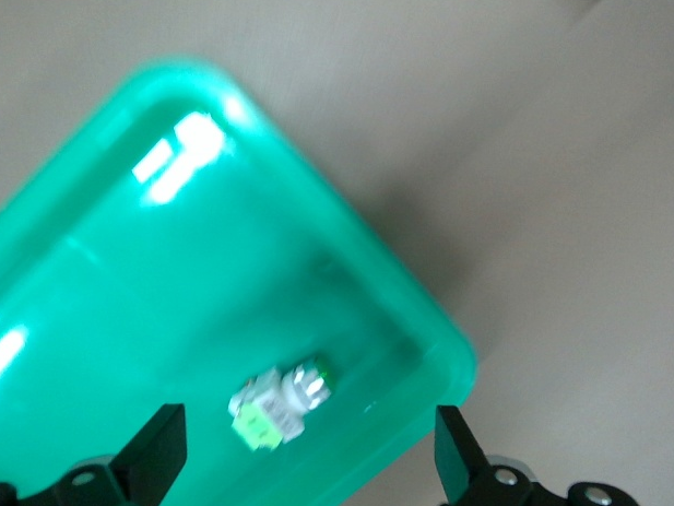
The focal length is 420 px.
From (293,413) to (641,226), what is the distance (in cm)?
25.9

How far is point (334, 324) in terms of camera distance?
276mm

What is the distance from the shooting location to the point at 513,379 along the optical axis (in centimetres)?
30.0

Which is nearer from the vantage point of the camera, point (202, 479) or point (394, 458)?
point (394, 458)

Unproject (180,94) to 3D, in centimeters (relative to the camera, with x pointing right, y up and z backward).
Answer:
(-7.7, 7.8, -20.9)

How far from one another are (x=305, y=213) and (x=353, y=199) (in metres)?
0.030

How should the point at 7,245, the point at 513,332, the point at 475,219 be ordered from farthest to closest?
the point at 513,332, the point at 475,219, the point at 7,245

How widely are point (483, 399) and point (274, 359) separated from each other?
153 mm

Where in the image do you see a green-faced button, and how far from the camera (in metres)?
[279,401], 0.262 metres

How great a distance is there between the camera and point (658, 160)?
0.267m

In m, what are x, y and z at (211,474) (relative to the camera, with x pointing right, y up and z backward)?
(-0.090, -0.158, -0.299)

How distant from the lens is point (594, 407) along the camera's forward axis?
313 millimetres

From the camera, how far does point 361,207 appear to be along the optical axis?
0.258 metres

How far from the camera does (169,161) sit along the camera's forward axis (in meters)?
0.241

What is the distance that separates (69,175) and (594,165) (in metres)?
0.303

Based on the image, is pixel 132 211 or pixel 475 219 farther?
pixel 475 219

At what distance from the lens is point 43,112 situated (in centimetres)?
22.9

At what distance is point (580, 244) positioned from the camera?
277 millimetres
